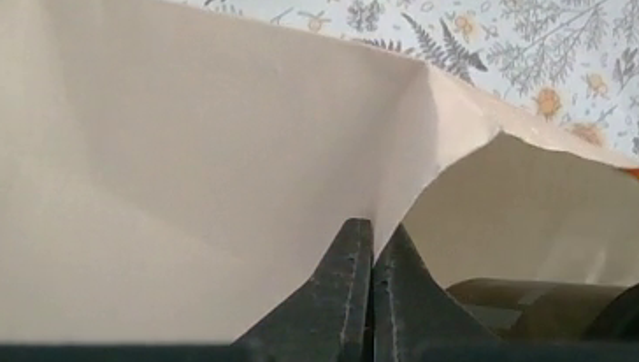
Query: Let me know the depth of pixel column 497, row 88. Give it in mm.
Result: approx. 522mm
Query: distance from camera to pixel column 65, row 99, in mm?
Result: approx. 217mm
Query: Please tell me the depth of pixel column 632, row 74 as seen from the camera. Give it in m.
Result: approx. 0.546m
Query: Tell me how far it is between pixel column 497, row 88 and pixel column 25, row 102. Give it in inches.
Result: approx. 14.4in
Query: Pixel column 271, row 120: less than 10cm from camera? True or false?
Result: false
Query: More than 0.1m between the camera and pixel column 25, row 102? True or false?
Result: true
